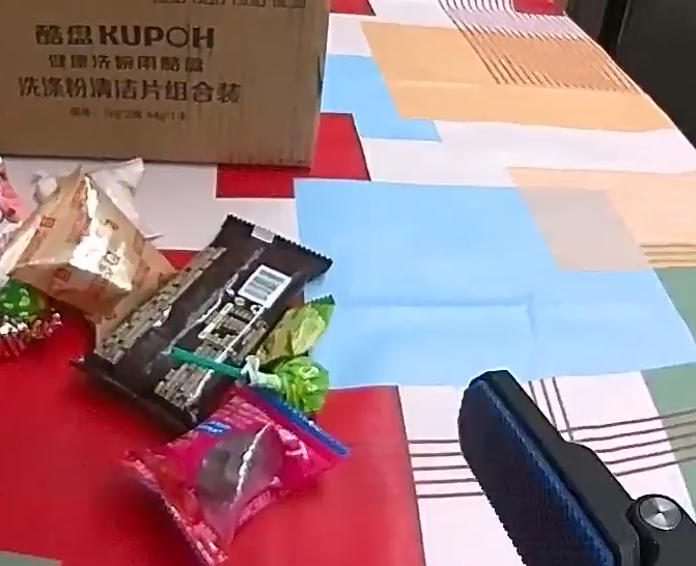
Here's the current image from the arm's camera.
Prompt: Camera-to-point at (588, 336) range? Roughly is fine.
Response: ~33cm

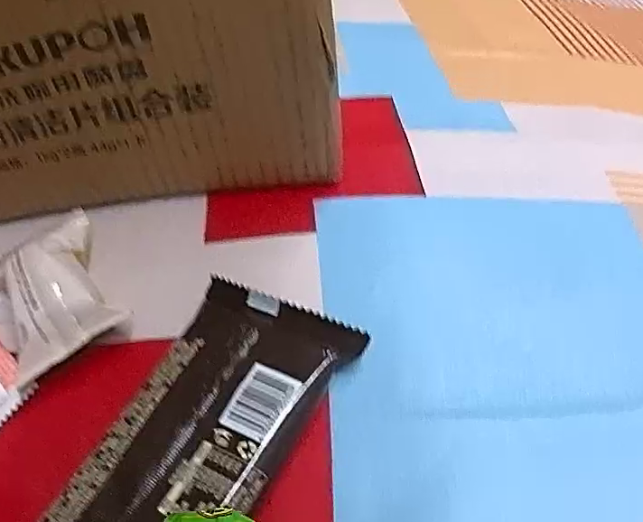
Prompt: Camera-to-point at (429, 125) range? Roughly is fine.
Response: ~28cm

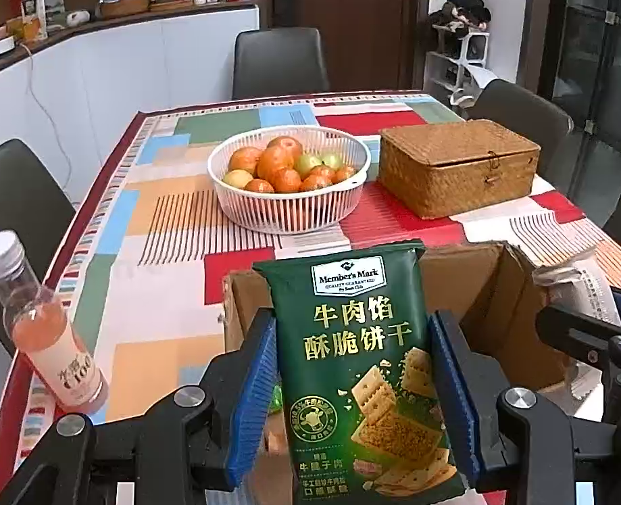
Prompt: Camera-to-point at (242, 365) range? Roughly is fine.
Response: ~10cm

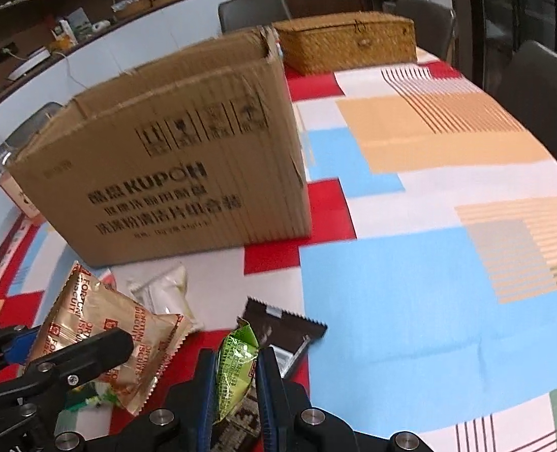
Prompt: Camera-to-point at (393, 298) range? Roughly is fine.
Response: ~21cm

